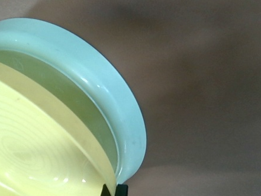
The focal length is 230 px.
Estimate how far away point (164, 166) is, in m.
0.196
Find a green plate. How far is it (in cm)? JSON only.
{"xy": [89, 72], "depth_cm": 14.6}
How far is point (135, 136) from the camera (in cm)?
17.3
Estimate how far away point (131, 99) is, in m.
0.164
